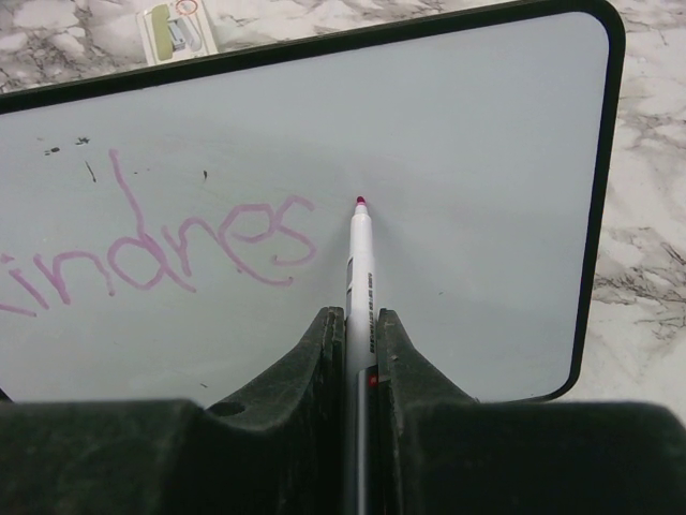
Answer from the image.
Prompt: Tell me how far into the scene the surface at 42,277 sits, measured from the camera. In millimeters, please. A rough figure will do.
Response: Approximately 206 mm.

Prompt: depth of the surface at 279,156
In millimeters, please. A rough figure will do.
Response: Approximately 177 mm.

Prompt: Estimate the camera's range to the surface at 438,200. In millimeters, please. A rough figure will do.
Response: Approximately 188 mm.

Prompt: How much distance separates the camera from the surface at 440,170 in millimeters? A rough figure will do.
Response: Approximately 181 mm.

